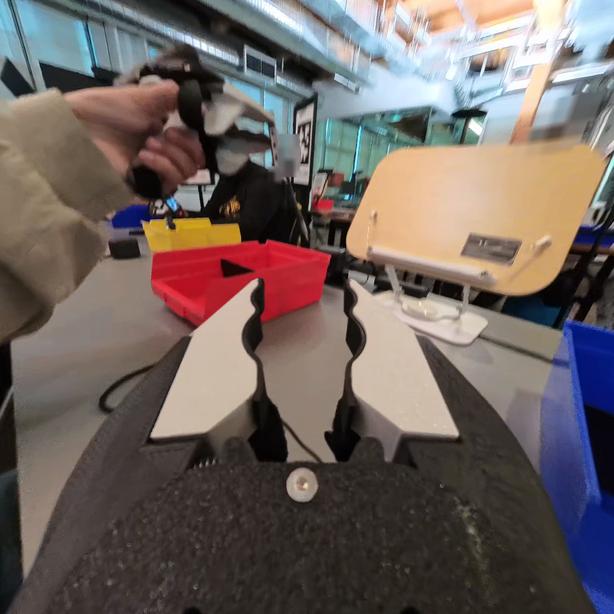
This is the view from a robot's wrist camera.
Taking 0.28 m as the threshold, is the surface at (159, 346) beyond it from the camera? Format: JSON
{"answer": true}
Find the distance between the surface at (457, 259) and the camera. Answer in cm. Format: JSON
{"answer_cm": 42}
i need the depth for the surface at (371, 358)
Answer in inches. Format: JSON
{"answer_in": 3}
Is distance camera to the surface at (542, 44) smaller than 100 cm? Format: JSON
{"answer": false}
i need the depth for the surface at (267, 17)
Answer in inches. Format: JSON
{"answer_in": 121}
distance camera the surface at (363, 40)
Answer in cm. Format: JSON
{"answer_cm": 356}
